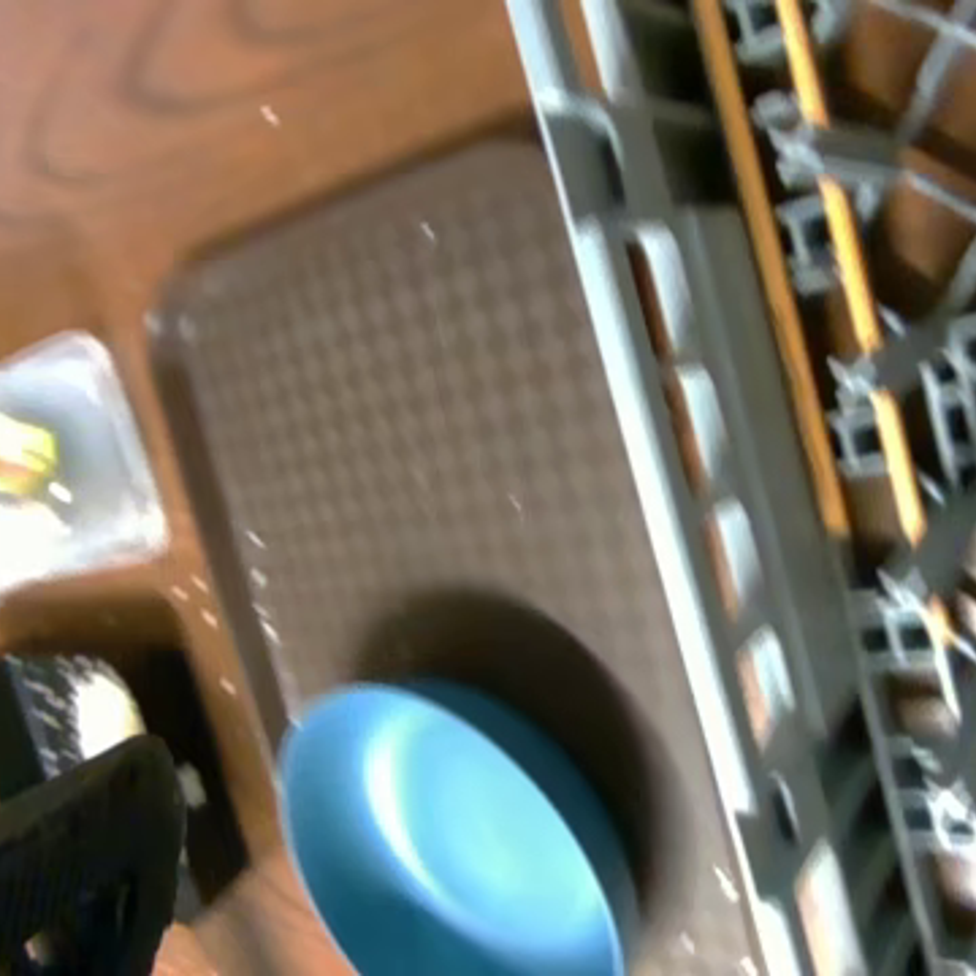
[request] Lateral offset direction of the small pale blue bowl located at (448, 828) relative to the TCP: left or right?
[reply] left
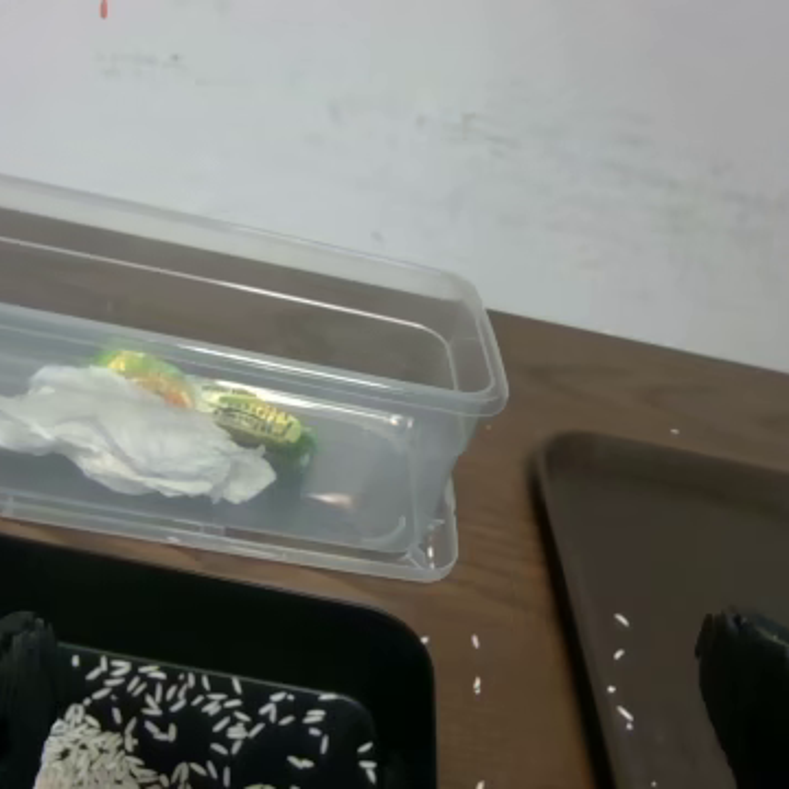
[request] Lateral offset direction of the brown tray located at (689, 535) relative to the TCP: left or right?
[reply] right
